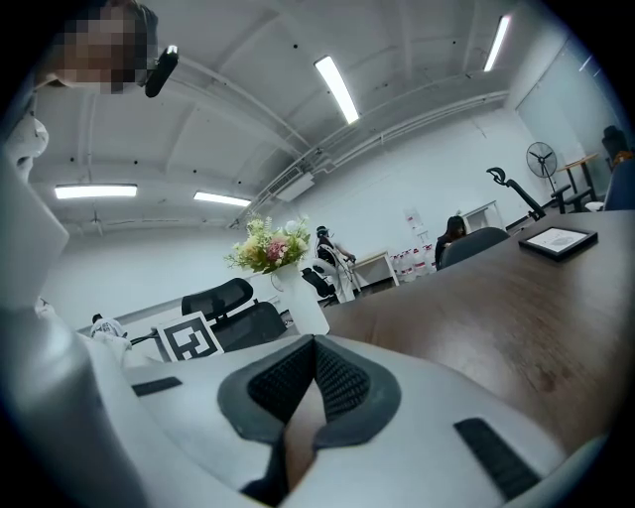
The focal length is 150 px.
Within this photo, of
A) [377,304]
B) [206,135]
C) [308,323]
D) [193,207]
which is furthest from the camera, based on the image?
[193,207]

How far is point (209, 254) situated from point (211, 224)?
780 mm

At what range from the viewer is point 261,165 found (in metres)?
2.713

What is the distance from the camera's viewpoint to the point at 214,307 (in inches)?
23.12

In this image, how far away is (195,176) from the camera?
2.061 meters

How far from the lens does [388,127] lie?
2375 millimetres

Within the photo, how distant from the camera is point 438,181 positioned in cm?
222.8

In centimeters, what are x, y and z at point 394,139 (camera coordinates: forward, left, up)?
(245.9, -163.0, 253.1)

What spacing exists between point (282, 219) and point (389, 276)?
3073 millimetres

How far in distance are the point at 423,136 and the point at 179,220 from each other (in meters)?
5.238

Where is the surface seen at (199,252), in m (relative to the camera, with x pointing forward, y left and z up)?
(2.907, 2.641, 0.163)

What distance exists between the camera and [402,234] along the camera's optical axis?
8.888ft

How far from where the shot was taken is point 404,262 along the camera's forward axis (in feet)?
8.029

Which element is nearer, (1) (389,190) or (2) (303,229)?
(2) (303,229)

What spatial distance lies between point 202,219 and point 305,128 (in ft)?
9.292

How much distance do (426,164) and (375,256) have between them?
2.184 meters

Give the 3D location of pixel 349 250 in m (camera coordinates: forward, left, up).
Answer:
(3.275, -0.728, 0.201)

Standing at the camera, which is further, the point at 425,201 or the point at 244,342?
the point at 425,201

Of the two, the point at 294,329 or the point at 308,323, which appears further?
the point at 294,329

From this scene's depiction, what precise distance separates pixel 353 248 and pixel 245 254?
119.03 inches

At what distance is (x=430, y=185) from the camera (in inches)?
91.13

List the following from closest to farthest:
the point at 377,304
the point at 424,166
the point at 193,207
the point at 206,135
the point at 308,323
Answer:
1. the point at 308,323
2. the point at 377,304
3. the point at 206,135
4. the point at 424,166
5. the point at 193,207

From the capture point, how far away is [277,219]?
411.4cm
